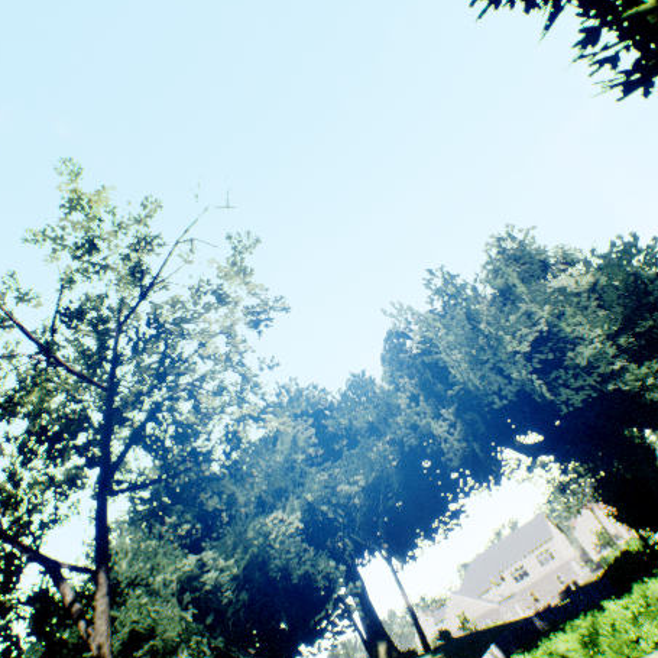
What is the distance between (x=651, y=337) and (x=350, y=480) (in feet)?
89.6

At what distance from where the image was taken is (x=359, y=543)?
44.3m

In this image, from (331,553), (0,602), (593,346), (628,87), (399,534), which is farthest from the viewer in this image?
(399,534)

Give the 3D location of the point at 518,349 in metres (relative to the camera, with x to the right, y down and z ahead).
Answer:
(10.59, 1.15, 25.05)

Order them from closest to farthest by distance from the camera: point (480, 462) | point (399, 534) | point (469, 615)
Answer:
1. point (480, 462)
2. point (399, 534)
3. point (469, 615)

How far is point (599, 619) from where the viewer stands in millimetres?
17785

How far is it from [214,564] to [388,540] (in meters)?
17.4

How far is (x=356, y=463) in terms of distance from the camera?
4357 cm

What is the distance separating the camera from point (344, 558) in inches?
1772

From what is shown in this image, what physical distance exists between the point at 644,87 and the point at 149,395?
17.9 metres

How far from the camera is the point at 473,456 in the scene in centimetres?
3019

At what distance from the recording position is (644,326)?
28.4 metres

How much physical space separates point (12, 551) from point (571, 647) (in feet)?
71.4

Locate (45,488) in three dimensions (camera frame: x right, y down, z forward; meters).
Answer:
(-10.92, 6.19, 18.75)

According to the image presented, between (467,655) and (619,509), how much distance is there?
2476cm

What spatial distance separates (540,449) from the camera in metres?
33.5

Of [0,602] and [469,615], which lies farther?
[469,615]

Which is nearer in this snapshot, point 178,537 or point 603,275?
point 603,275

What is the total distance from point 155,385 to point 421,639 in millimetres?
44248

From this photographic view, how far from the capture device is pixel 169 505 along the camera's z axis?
130ft

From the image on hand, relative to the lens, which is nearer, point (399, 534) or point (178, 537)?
point (178, 537)

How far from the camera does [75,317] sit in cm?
1558

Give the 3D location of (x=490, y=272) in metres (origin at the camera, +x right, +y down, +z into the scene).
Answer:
(12.86, -4.42, 35.73)
